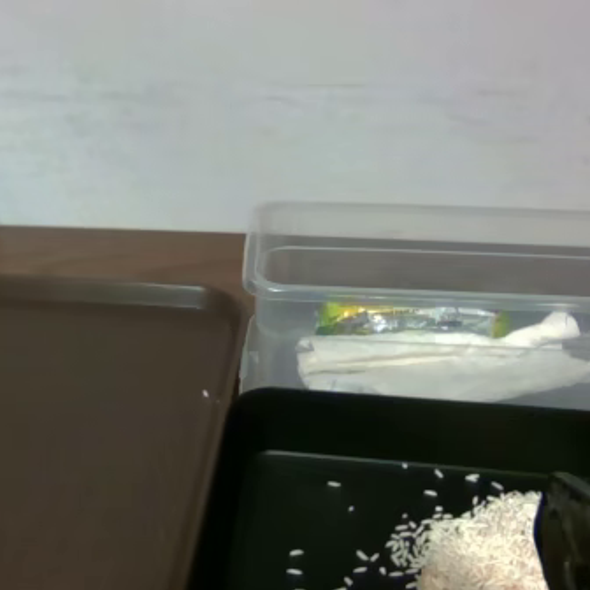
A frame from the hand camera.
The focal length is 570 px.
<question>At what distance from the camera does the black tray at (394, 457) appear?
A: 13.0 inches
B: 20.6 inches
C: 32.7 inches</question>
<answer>A</answer>
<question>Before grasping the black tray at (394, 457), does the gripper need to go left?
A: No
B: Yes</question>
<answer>A</answer>
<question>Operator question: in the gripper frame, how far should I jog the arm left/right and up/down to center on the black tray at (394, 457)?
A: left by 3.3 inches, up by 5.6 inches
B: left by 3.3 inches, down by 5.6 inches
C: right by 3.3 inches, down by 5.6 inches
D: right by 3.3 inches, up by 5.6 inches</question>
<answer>C</answer>
